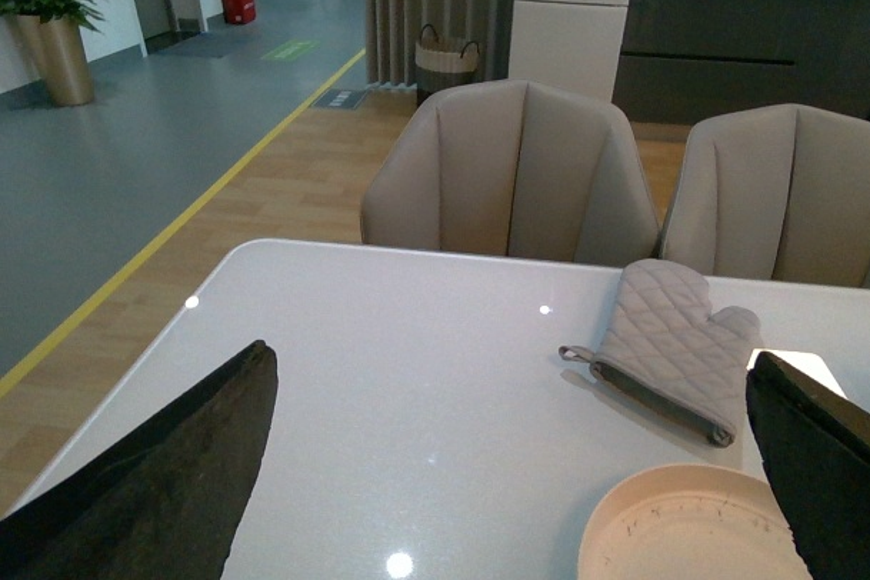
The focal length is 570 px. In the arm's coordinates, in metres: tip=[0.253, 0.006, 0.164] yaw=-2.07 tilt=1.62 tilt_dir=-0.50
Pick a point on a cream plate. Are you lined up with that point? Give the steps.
Cream plate: pixel (686, 529)
Spot straight below the gripper: below the image
Error right in the image ≈ 0.176 m
Error up in the image ≈ 0.203 m
Image right, in the arm's axes = (cos(yaw), sin(yaw)) = (cos(-2.07), sin(-2.07)) = (-0.479, -0.878)
Image up, in the arm's axes = (-sin(yaw), cos(yaw)) = (0.878, -0.479)
Move = error right * image right + error up * image up = 0.176 * (-0.479, -0.878) + 0.203 * (0.878, -0.479) = (0.094, -0.252) m
Goal = tip + move = (0.253, 0.006) + (0.094, -0.252) = (0.347, -0.246) m
Length of the move = sqrt(0.094^2 + (-0.252)^2) = 0.269 m
Lined up (within 0.02 m)? 0.269 >= 0.02, so no
